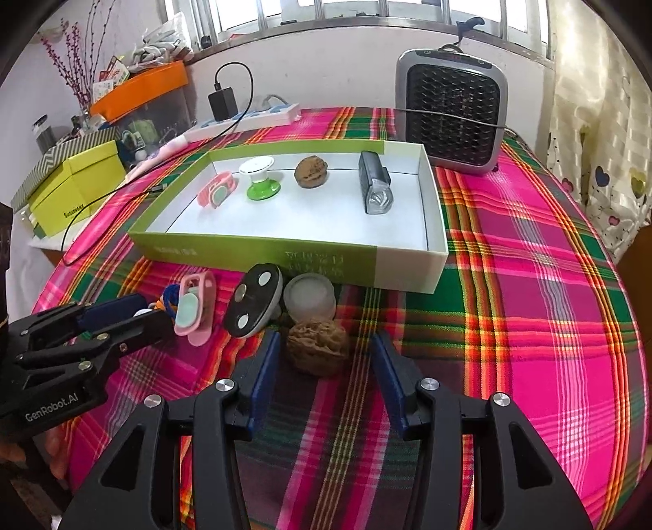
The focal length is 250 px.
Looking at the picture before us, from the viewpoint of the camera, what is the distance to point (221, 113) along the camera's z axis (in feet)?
1.309

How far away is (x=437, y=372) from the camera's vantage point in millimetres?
112

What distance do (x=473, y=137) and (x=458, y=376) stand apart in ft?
0.708

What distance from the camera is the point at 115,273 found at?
0.191 metres

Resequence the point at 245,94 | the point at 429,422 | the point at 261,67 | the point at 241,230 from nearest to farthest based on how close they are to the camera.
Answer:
1. the point at 429,422
2. the point at 241,230
3. the point at 261,67
4. the point at 245,94

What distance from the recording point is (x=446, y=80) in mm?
160

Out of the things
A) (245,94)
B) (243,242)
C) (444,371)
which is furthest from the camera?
(245,94)

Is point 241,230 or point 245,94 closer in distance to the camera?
point 241,230

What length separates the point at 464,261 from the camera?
0.504 ft

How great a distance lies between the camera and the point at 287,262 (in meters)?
0.144

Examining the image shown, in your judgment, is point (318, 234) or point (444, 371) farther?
point (318, 234)

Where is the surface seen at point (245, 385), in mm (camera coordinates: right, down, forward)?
(-27, 38, 76)

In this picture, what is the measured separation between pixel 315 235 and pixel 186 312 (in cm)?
10.5

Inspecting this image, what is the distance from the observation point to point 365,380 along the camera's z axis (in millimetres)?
115

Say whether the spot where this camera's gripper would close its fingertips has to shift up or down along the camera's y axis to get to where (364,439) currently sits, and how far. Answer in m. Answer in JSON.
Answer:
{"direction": "down", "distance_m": 0.040}

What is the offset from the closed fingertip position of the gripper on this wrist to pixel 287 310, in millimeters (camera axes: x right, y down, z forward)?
(-20, -17, 0)

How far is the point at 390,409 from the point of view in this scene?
79mm

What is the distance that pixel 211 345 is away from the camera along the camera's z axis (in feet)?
0.444

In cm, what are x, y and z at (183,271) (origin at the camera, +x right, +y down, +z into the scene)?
(-11.1, -0.1, 17.6)

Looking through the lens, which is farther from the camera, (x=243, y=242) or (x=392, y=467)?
(x=243, y=242)

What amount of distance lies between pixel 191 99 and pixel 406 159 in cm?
65.9

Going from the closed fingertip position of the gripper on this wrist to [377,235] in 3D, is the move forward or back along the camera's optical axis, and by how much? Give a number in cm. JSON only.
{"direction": "forward", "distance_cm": 4.7}

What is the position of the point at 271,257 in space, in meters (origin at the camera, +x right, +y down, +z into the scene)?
(-0.031, -0.009, 0.145)

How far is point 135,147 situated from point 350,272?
0.673 m

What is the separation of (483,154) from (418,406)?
0.242 m

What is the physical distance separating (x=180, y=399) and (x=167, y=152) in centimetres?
48.9

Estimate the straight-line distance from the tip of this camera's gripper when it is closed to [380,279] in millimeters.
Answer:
46
